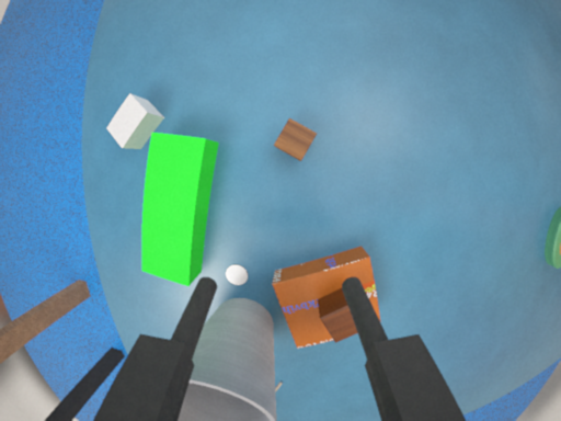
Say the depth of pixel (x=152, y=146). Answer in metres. 0.162 metres
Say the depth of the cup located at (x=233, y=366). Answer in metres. 0.119 metres
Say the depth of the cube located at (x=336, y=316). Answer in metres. 0.150 metres
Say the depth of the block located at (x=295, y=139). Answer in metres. 0.162 metres
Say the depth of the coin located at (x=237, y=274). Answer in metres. 0.207 metres
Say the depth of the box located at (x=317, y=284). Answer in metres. 0.177 metres
